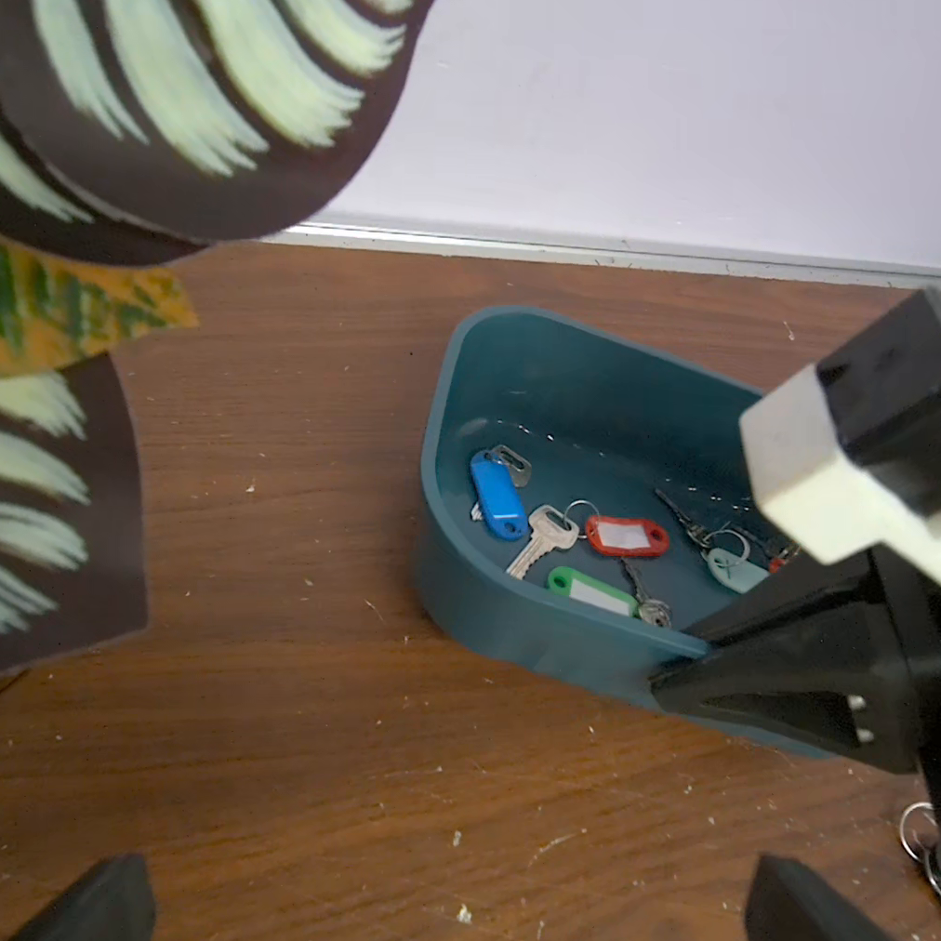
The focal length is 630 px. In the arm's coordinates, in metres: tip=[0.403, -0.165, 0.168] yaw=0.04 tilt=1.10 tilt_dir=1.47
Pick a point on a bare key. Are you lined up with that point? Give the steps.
Bare key: pixel (550, 528)
Going straight down, the gripper lands at: (323, 935)
Error right in the image ≈ 0.096 m
Error up in the image ≈ 0.162 m
Image right, in the arm's axes = (cos(yaw), sin(yaw)) = (cos(0.04), sin(0.04)) = (0.999, 0.040)
Image up, in the arm's axes = (-sin(yaw), cos(yaw)) = (-0.040, 0.999)
Move = error right · image right + error up · image up = 0.096 · (0.999, 0.040) + 0.162 · (-0.040, 0.999) = (0.089, 0.166) m
Target = tip + move = (0.403, -0.165) + (0.089, 0.166) = (0.492, 0.001) m
Length of the move = √(0.089² + 0.166²) = 0.188 m
Lined up (within 0.02 m)? 0.188 ≥ 0.02, so no
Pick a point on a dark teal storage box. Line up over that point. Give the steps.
Dark teal storage box: pixel (624, 419)
Going straight down, the gripper lands at: (323, 935)
Error right in the image ≈ 0.136 m
Error up in the image ≈ 0.221 m
Image right, in the arm's axes = (cos(yaw), sin(yaw)) = (cos(0.04), sin(0.04)) = (0.999, 0.040)
Image up, in the arm's axes = (-sin(yaw), cos(yaw)) = (-0.040, 0.999)
Move = error right · image right + error up · image up = 0.136 · (0.999, 0.040) + 0.221 · (-0.040, 0.999) = (0.127, 0.226) m
Target = tip + move = (0.403, -0.165) + (0.127, 0.226) = (0.530, 0.061) m
Length of the move = √(0.127² + 0.226²) = 0.259 m
Already lined up (within 0.02 m)? 0.259 ≥ 0.02, so no
